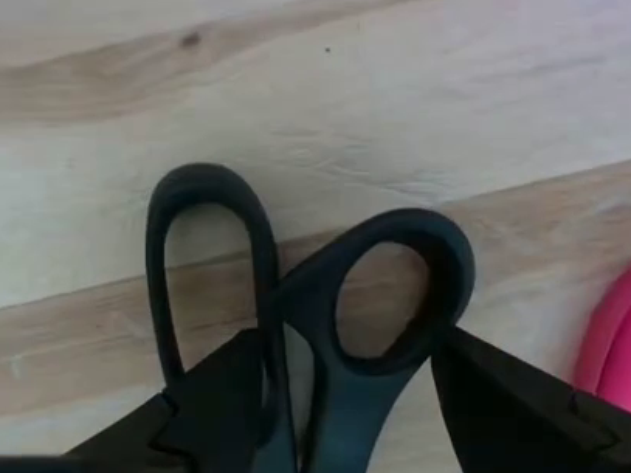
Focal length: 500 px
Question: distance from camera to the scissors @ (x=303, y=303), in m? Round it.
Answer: Roughly 0.10 metres from the viewpoint.

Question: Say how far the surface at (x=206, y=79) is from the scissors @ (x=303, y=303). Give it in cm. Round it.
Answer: Just about 5 centimetres.

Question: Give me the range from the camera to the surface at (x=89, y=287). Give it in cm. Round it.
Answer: It's roughly 11 centimetres from the lens.

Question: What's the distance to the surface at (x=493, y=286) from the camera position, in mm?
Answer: Somewhere near 110 millimetres.

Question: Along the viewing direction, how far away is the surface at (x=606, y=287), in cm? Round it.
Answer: Close to 11 centimetres.

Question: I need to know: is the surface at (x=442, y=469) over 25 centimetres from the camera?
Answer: No.

